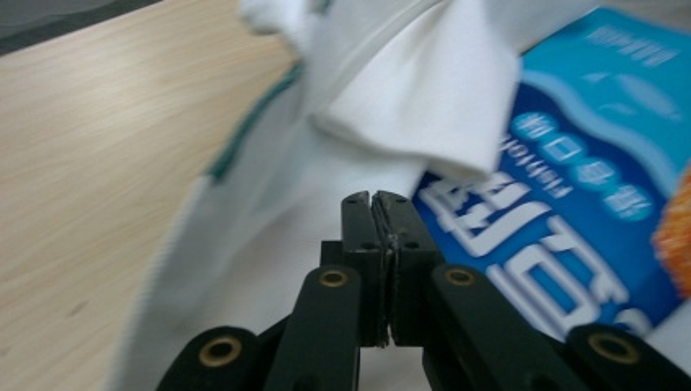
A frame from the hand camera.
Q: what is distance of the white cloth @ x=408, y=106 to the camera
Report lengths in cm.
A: 14.0 centimeters.
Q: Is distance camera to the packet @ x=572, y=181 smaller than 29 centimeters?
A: Yes.
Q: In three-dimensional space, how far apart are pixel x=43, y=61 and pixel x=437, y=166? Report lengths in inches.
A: 11.9 inches.
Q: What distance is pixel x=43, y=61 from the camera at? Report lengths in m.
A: 0.261 meters.
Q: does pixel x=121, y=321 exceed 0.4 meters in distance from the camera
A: No.
